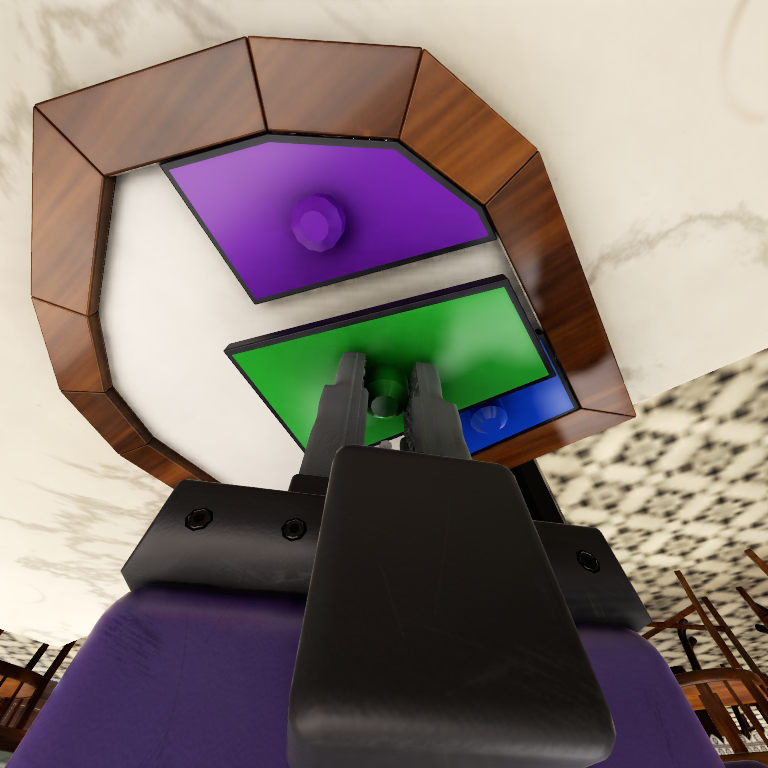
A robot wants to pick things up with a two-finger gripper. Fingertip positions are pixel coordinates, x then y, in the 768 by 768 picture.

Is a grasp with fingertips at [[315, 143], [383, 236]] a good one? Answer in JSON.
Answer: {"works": false, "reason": "slips"}

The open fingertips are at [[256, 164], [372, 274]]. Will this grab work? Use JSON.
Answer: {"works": true}

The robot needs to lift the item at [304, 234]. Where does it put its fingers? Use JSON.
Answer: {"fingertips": [[285, 174], [352, 261]]}

